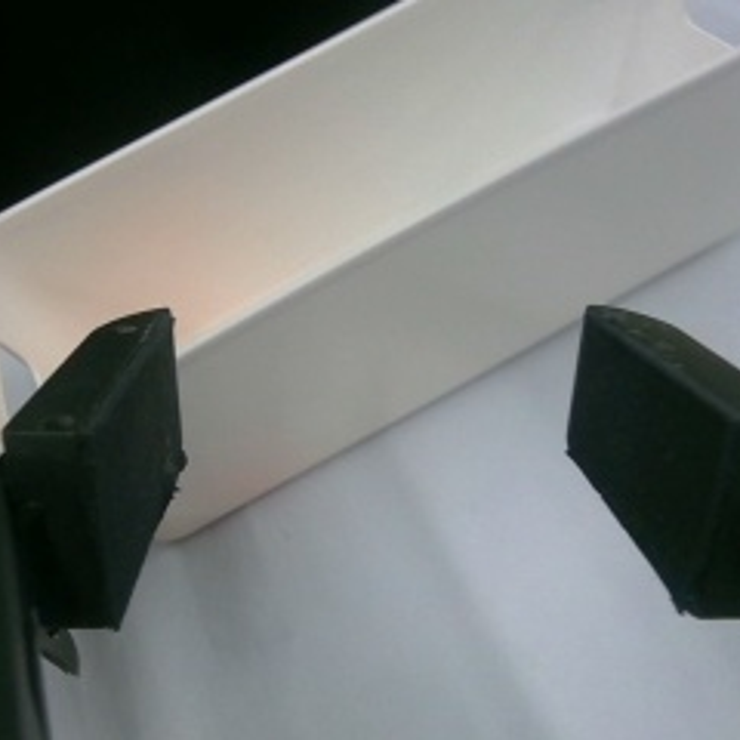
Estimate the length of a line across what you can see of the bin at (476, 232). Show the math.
Real size ~ 12.8 cm
Edge pixels: (310, 50), (482, 370)
Size in the image = sqrt((482 - 310)**2 + (370 - 50)**2) = 363 px
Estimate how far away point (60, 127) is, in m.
0.869
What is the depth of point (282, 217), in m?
0.273
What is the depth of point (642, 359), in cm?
8.6
